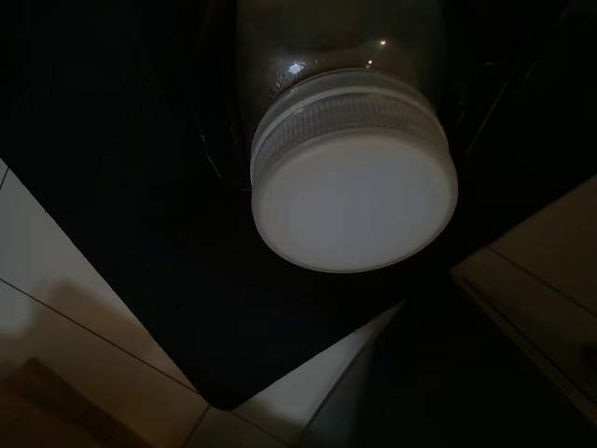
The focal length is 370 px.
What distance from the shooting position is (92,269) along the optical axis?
74.3 cm

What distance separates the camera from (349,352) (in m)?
0.734

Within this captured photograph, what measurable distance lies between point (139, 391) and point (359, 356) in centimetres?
47.9

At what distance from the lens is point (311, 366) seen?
74.9cm

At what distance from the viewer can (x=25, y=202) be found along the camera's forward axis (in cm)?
72.8

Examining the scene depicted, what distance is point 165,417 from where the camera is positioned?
799mm

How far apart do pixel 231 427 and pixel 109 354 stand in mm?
305

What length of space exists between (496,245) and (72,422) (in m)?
0.899

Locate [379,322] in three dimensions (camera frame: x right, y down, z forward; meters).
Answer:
(0.156, 0.180, 0.716)

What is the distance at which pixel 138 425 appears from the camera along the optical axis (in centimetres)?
80.8

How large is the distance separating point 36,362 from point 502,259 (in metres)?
0.989

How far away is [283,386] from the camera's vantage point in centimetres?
76.3

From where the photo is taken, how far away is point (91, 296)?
760mm

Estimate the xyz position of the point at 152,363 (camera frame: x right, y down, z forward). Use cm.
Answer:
(-30.8, 28.3, 77.8)

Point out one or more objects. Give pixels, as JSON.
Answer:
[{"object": "white-capped jar", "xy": [355, 192]}]
